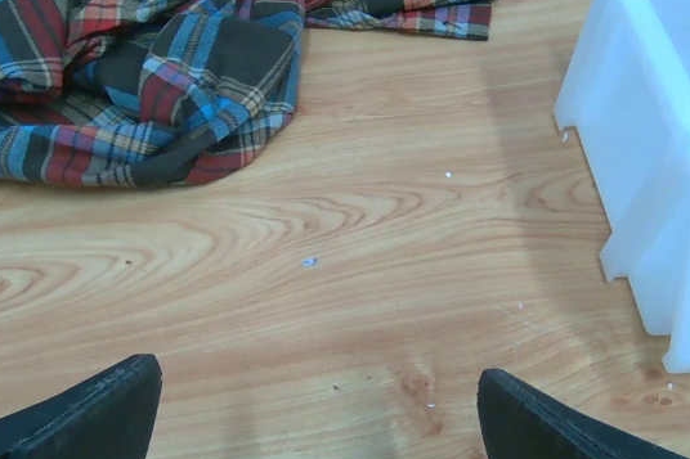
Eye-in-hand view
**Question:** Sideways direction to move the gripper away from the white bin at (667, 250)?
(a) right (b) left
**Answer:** b

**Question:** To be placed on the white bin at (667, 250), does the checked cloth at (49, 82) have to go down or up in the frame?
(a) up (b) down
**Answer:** b

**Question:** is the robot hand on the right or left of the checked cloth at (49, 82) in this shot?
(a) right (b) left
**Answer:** a

